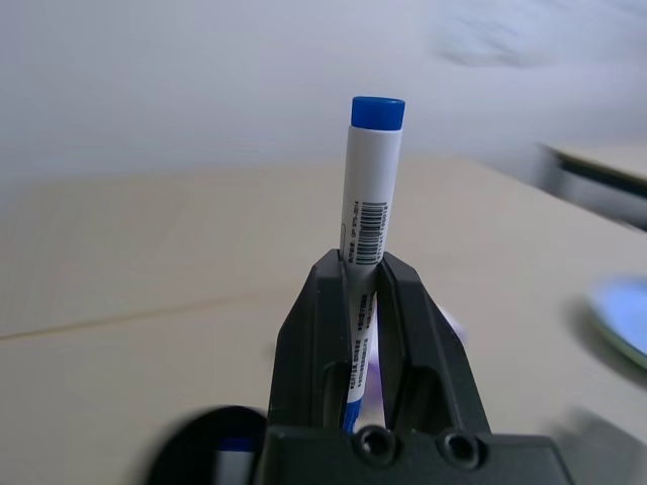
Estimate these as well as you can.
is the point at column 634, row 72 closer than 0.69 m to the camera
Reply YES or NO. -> NO
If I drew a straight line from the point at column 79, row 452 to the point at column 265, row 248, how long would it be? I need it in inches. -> 14.6 in
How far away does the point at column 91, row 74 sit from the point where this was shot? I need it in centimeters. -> 84.1 cm
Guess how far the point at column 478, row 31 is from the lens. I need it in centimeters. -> 116.4 cm
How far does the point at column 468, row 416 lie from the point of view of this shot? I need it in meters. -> 0.070 m
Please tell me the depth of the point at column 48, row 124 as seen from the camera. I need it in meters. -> 0.850 m
